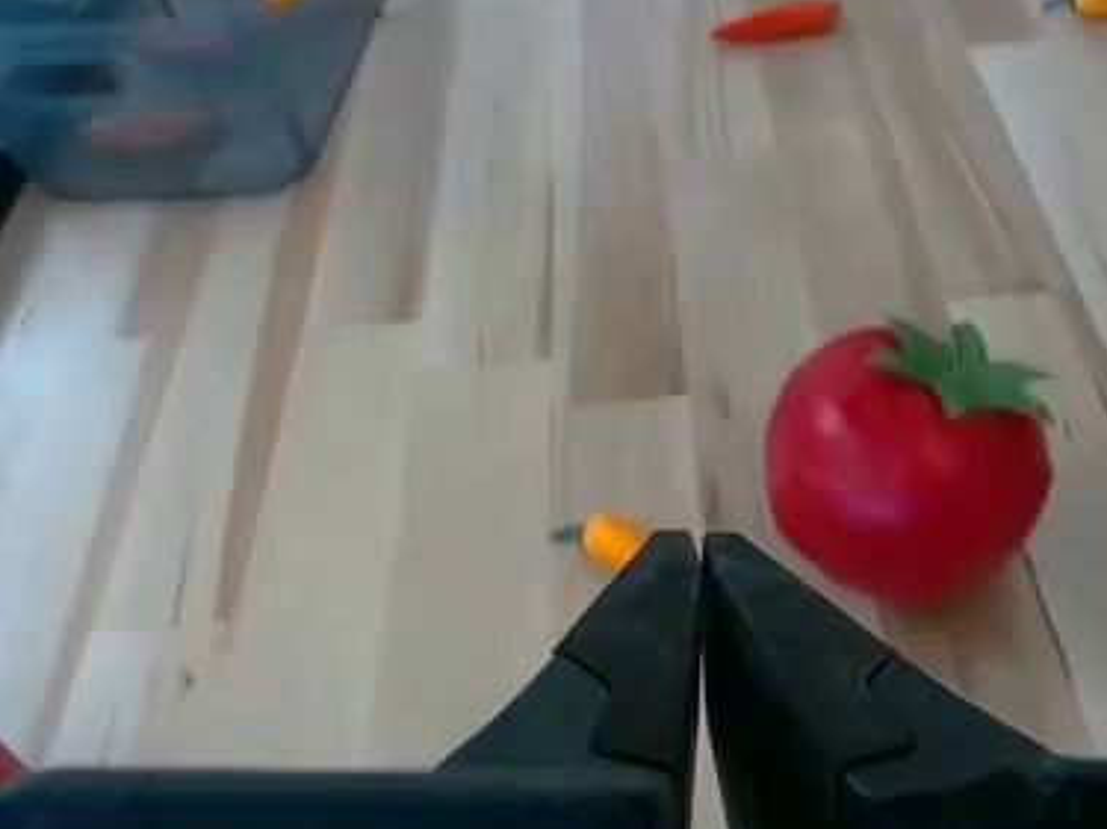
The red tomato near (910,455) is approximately 6.4 cm in width.
